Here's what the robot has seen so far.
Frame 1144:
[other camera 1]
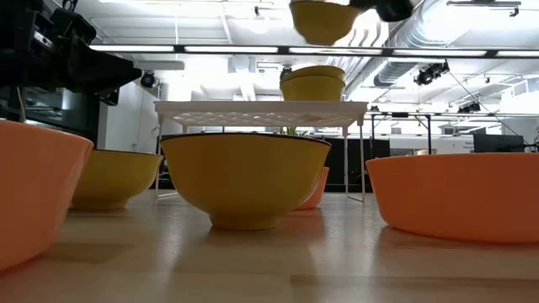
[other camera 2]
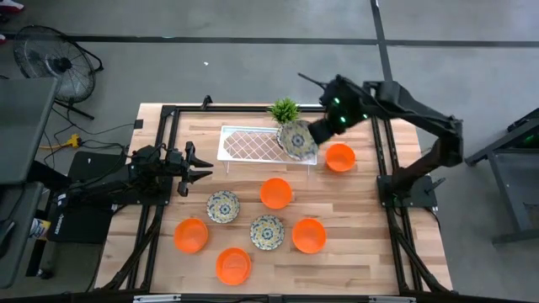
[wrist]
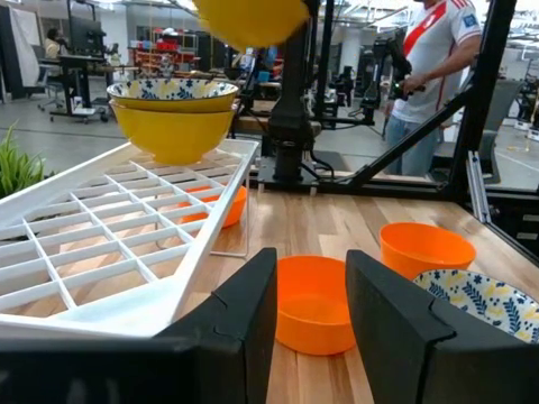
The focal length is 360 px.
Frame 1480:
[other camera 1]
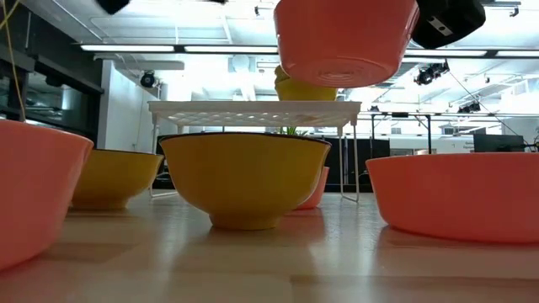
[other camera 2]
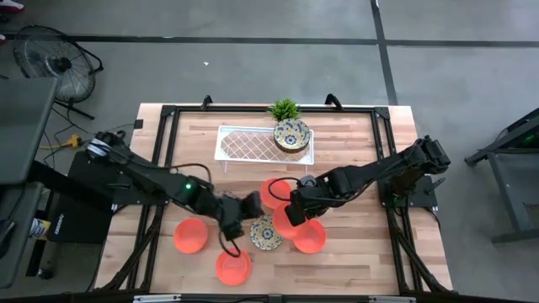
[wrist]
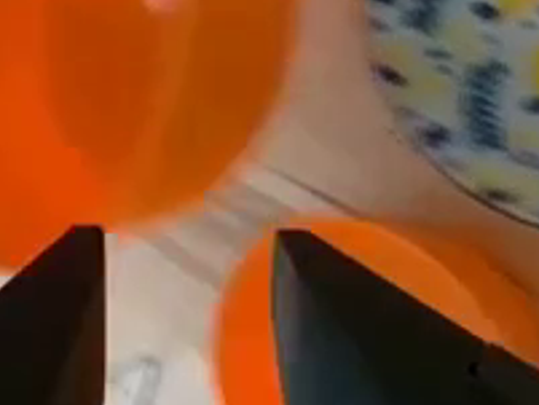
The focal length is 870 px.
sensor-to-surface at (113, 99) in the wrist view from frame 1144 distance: 31.9 cm
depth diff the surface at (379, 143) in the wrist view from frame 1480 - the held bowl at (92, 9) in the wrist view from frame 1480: 10.4 cm
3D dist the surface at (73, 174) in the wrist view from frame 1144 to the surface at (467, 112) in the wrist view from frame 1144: 66.9 cm
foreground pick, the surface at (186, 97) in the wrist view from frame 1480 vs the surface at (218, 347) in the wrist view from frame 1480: the surface at (186, 97) in the wrist view from frame 1480
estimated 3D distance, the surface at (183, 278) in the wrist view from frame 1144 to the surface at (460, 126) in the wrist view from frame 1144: 69.1 cm
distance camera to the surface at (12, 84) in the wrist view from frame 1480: 23.3 cm
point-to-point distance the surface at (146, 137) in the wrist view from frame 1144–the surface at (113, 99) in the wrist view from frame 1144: 4.1 cm
